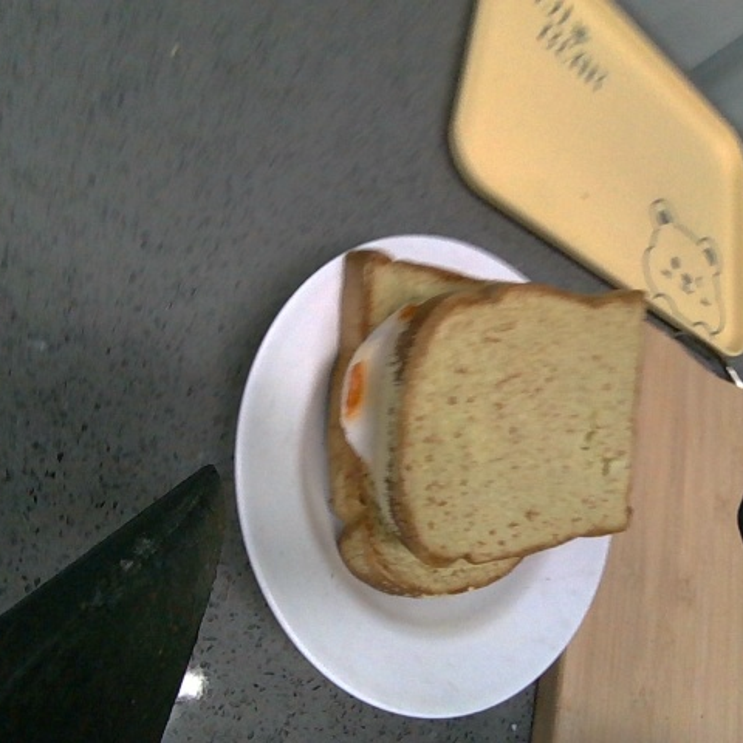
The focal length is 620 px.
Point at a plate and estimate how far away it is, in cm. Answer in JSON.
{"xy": [448, 657], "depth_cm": 25.0}
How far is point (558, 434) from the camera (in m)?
0.252
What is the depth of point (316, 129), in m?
0.294
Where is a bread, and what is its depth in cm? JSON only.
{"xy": [517, 375], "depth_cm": 23.3}
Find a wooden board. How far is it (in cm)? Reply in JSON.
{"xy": [672, 658], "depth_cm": 34.9}
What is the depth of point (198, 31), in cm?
26.6
